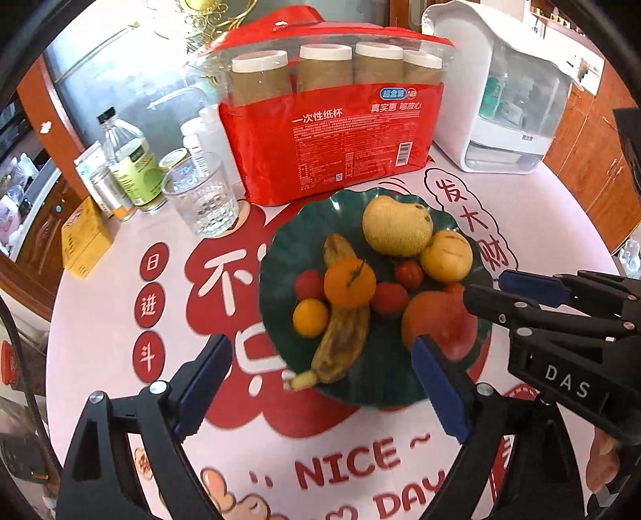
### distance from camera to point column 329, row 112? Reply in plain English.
Somewhere near 0.214 m.

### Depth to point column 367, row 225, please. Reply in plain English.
About 0.233 m.

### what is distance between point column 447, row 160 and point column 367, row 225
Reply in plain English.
I get 0.265 m.

